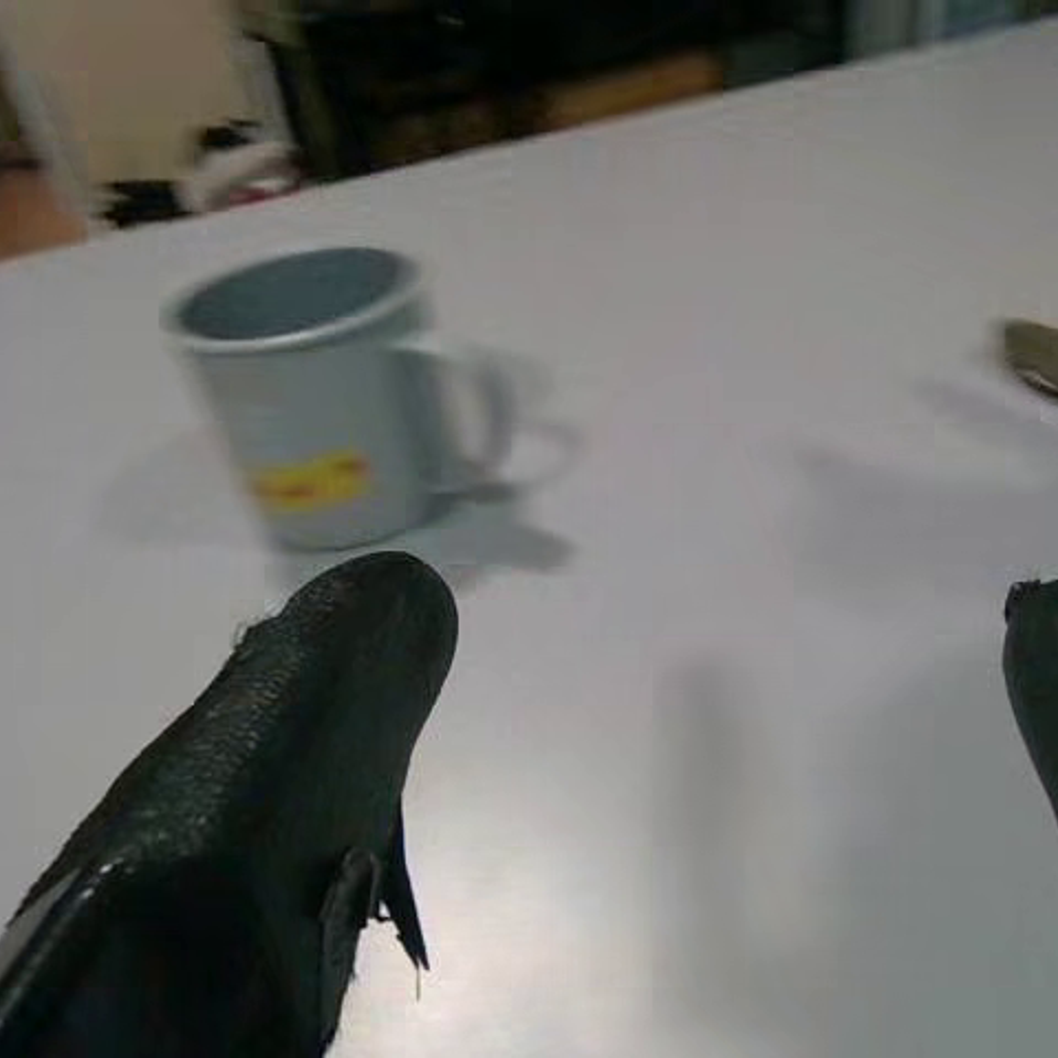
**Could you estimate how far the mug is from the camera (millimeters)?**
265 millimetres.

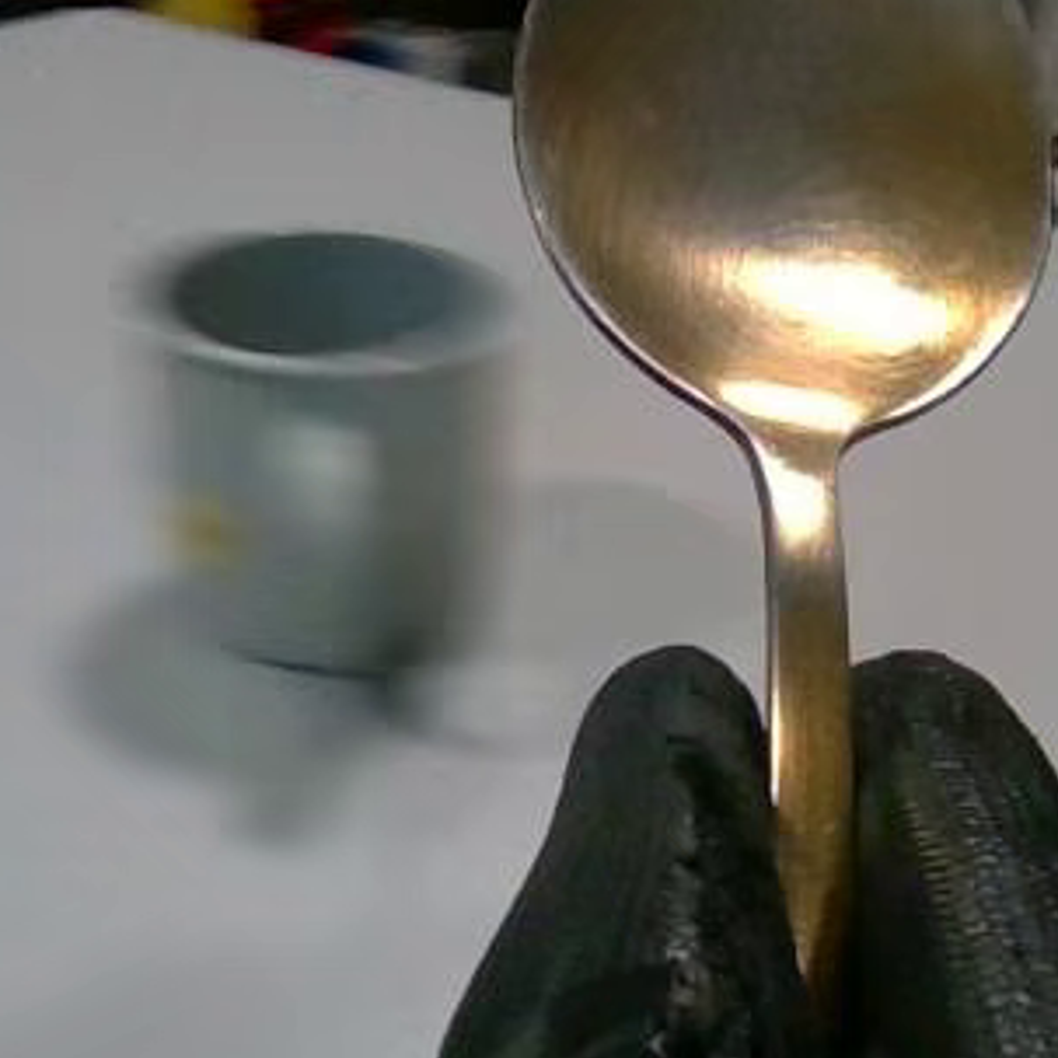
**Could you estimate how far the mug is from the camera (millimeters)?**
290 millimetres.

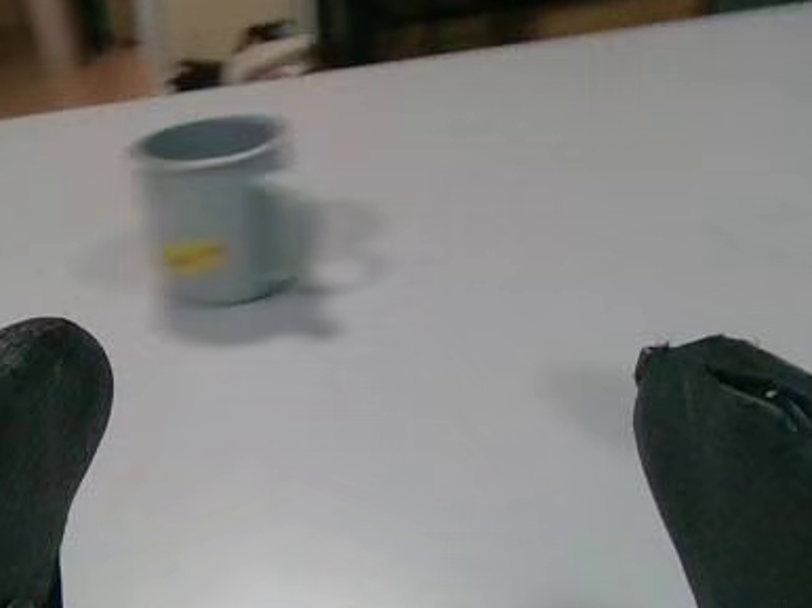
**Could you estimate how far the mug is from the camera (millimeters)?**
413 millimetres.

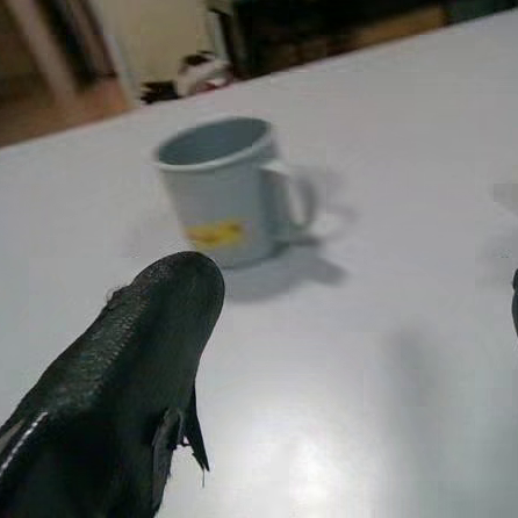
**Could you estimate how far the mug is from the camera (millimeters)?**
289 millimetres.

